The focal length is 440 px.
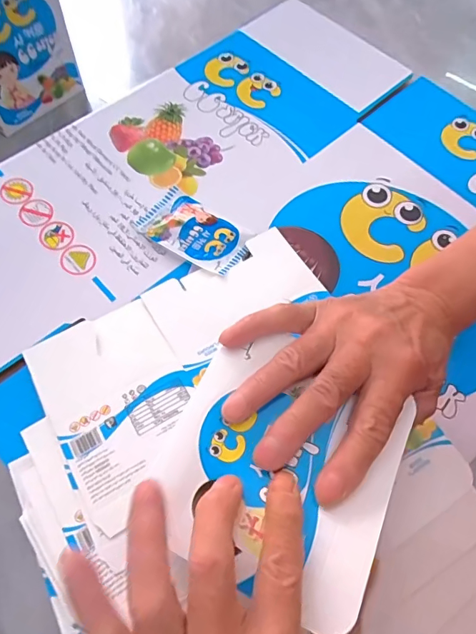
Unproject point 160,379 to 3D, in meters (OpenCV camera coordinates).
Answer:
(-0.060, 0.048, 0.340)

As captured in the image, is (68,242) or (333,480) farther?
(68,242)

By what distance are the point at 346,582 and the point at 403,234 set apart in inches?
12.51

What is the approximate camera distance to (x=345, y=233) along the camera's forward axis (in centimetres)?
42.7

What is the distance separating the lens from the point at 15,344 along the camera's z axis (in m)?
0.368

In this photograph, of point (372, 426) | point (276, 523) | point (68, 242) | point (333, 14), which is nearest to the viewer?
point (276, 523)

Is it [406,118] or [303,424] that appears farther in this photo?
[406,118]

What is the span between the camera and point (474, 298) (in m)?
0.294

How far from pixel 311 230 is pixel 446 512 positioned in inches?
10.22

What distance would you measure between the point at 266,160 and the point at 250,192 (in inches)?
1.97

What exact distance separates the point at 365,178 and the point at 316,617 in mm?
387

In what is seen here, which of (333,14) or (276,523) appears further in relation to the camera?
(333,14)

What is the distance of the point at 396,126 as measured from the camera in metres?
0.475

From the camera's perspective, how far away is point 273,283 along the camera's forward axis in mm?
382

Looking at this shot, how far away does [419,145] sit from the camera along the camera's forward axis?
47.1 cm

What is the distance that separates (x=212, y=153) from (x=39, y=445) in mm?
322

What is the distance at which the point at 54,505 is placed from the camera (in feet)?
0.984

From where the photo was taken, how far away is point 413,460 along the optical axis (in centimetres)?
31.7

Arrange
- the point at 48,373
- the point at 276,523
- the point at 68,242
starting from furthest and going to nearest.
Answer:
1. the point at 68,242
2. the point at 48,373
3. the point at 276,523

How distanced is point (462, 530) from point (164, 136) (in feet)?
1.456

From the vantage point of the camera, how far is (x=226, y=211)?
0.430 m

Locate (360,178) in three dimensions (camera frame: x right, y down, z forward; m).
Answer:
(0.126, -0.143, 0.453)

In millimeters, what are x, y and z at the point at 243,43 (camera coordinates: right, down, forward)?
(7, -334, 536)
